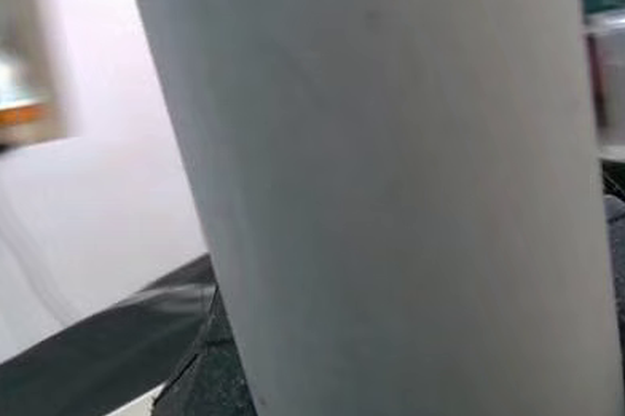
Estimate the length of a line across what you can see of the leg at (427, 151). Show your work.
Physical span ≈ 3.8 cm
Opposite edges: (192, 183), (594, 130)
Apparent span = √((594 − 192)² + (183 − 130)²) = 405 px
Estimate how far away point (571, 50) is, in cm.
5.9
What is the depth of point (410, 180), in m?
0.053
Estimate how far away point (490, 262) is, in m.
0.054
